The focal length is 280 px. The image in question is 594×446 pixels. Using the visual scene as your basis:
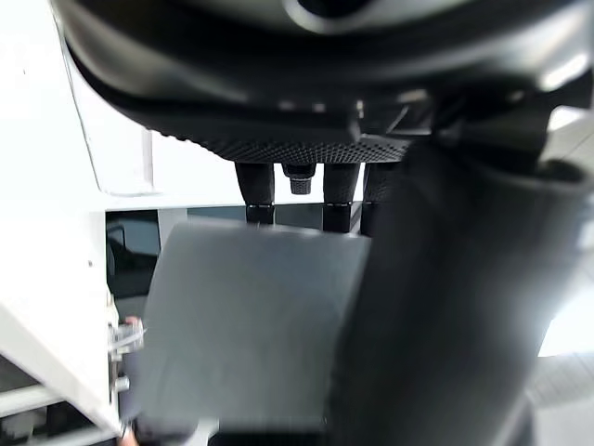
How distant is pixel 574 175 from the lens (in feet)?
0.146

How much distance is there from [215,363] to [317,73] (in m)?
0.072

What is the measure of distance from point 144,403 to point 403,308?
69 millimetres

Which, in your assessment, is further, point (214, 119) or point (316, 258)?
point (316, 258)

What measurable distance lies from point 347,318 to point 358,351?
10 millimetres

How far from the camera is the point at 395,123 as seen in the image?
0.056m

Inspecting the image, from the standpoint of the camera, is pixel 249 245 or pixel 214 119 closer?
pixel 214 119

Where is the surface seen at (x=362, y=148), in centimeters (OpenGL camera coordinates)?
(1.2, 2.1, -6.5)

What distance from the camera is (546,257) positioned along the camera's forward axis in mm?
45

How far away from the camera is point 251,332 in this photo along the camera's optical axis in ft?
0.252

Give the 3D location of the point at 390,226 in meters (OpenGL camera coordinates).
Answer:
(0.018, 0.002, -0.062)

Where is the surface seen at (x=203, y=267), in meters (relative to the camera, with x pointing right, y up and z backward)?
(-0.032, -0.009, -0.084)

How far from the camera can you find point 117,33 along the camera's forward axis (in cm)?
4.4

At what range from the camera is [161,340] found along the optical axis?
75 mm

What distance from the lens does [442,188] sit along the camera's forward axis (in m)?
0.053

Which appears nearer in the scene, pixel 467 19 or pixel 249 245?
pixel 467 19

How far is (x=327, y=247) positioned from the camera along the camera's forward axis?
0.287 feet

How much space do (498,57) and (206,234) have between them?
0.082 metres

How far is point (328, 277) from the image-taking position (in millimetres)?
85

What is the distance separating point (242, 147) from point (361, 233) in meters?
0.080

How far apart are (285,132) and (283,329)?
51 millimetres
